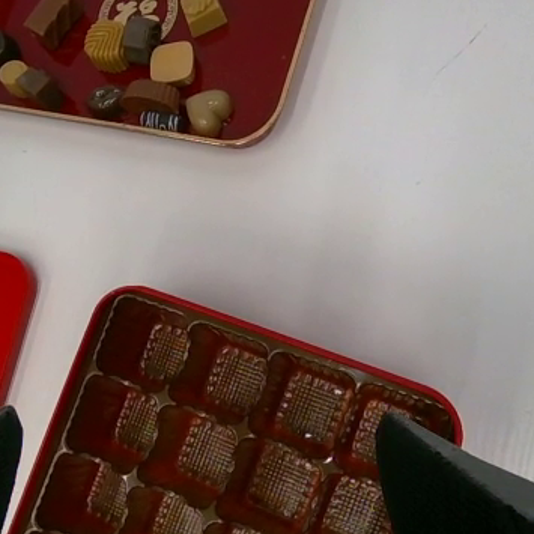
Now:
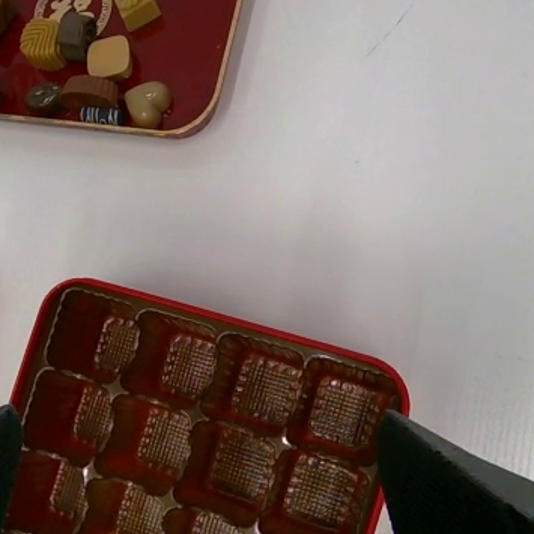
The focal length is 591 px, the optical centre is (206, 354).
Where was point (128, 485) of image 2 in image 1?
[168, 494]
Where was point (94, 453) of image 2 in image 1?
[136, 460]
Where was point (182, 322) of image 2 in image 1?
[233, 336]
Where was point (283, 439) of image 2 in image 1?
[328, 461]
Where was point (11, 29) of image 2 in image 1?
[75, 28]
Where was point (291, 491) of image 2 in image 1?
[330, 511]
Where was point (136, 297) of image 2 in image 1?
[188, 308]
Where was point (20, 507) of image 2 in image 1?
[59, 508]
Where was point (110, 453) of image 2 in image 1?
[152, 461]
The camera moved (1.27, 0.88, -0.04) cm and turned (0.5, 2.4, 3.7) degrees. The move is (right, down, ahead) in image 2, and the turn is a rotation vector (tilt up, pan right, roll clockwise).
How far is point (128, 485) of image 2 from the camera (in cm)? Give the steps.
In image 1: (168, 494)
Lens distortion: small
Without the rotation = (168, 494) rotated by (-0.5, -2.4, -3.7) degrees = (152, 503)
Disparity in x = 152 - 128 = 24 px
Pixels from centre = 152 - 206 = -54 px
Depth = (focal length · move right - pixels from centre · move ahead) / disparity = (591 · 1.27 - (-54) · (-0.04)) / 24 = (750.57 - 2.16) / 24 = 748.41 / 24 = 31.2 cm
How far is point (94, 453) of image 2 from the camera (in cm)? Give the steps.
In image 1: (136, 460)
Lens distortion: small
Without the rotation = (136, 460) rotated by (-0.5, -2.4, -3.7) degrees = (118, 471)
Disparity in x = 118 - 94 = 24 px
Pixels from centre = 118 - 206 = -88 px
Depth = (focal length · move right - pixels from centre · move ahead) / disparity = (591 · 1.27 - (-88) · (-0.04)) / 24 = (750.57 - 3.52) / 24 = 747.05 / 24 = 31.1 cm
